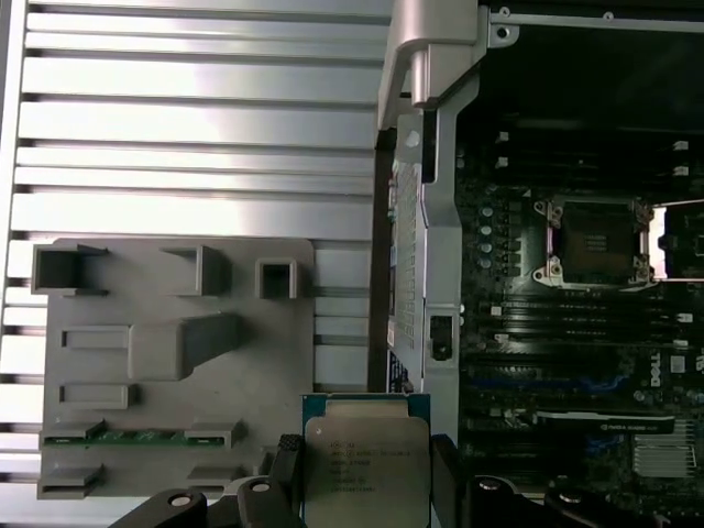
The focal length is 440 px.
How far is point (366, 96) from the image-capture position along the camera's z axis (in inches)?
14.64

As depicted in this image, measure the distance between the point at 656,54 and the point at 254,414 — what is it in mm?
358

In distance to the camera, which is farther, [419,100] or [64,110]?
[64,110]

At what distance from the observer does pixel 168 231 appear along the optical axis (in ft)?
1.19

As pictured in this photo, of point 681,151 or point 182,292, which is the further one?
point 681,151

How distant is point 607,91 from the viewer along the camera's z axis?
0.28 m

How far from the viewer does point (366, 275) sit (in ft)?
1.20

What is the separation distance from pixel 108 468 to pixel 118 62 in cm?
34.0

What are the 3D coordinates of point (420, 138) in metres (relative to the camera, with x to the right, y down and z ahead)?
(0.034, -0.065, 0.215)

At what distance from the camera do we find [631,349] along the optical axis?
34.3 centimetres

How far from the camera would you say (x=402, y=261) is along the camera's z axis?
0.915ft

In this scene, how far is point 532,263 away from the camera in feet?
1.13

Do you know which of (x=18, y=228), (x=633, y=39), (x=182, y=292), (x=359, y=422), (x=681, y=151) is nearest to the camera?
(x=359, y=422)

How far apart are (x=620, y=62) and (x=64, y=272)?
0.41 m

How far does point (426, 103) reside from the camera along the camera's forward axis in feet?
0.69

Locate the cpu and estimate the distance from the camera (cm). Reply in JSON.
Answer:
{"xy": [365, 455], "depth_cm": 14.1}

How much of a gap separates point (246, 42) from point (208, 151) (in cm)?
10.1

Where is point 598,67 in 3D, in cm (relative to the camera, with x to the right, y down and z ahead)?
(14.4, -11.8, 25.1)
